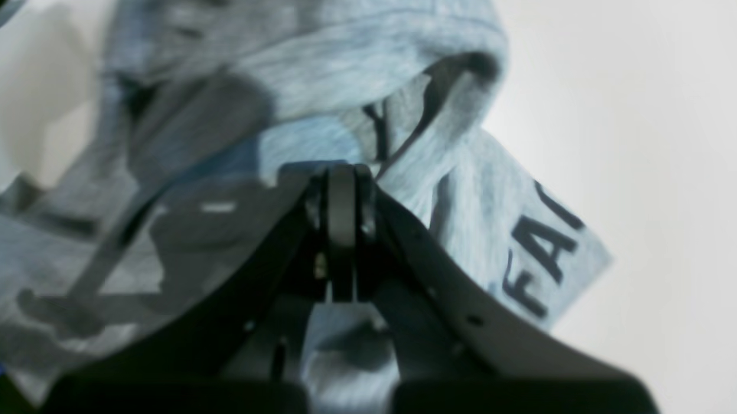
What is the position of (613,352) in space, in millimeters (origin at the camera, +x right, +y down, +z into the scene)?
(163, 97, 213)

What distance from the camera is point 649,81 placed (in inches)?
6.62

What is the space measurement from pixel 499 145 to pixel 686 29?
117 mm

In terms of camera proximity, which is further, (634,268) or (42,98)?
(634,268)

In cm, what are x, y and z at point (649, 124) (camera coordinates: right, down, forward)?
(15.4, -4.5, 17.4)

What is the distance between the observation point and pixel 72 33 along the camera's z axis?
0.13 m

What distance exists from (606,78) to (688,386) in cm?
24.0

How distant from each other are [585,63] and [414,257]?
15.6 centimetres

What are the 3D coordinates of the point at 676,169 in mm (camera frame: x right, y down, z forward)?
(177, -22, 183)

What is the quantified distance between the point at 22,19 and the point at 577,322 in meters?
0.31

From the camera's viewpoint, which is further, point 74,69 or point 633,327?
point 633,327

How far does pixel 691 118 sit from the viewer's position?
176 mm

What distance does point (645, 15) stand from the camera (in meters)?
0.16

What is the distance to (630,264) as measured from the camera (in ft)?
0.64

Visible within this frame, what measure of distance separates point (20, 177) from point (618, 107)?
286 millimetres

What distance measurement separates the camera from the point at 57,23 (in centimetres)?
12.8

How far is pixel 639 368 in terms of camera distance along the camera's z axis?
0.724 ft

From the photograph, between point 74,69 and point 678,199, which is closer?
point 74,69

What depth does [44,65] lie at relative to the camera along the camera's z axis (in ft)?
0.43

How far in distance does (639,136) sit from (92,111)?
26.7cm

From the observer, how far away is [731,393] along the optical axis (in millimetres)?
243
